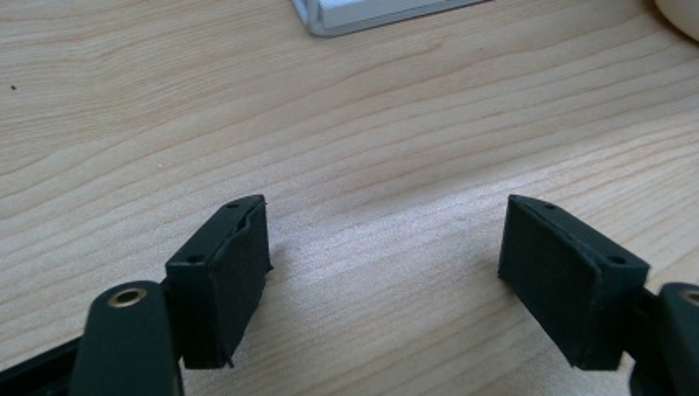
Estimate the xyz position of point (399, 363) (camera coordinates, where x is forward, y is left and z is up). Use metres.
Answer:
(0.094, -0.013, -0.044)

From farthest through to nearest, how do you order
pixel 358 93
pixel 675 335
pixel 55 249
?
pixel 358 93
pixel 55 249
pixel 675 335

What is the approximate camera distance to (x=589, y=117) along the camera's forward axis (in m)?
0.134

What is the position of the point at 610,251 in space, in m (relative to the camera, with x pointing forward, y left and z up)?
(0.066, -0.049, -0.010)

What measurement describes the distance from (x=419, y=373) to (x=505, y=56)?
0.130 m

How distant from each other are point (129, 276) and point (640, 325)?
0.124 meters

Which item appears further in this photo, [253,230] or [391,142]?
[391,142]

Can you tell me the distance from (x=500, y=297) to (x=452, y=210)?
3.0 cm

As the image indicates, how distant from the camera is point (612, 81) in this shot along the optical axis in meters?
0.143

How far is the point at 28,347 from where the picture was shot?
96 millimetres

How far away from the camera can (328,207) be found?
11.7 cm

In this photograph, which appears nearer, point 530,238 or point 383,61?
point 530,238

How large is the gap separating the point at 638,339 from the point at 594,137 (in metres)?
0.090

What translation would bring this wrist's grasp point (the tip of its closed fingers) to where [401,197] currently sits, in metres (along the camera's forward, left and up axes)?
(0.005, -0.007, 0.008)

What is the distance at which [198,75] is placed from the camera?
0.146 m

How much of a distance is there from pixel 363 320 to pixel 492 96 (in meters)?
0.099

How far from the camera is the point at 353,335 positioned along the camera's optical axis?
9.7 cm

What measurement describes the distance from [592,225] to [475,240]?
0.039 meters

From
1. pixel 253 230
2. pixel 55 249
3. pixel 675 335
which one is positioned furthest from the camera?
pixel 55 249

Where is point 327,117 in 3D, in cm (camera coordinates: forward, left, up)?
(13.5, 0.8, 3.0)

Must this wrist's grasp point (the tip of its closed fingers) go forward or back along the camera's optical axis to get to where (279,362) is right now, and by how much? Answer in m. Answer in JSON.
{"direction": "back", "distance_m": 0.019}

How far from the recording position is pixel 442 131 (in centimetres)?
13.2

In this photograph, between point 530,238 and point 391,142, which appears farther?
point 391,142

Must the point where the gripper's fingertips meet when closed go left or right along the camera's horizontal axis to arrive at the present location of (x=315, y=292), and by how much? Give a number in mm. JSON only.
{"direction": "left", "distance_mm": 19}

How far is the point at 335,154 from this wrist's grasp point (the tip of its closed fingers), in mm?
30

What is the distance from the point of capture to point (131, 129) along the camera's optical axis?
5.22 inches

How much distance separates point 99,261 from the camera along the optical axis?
0.108m
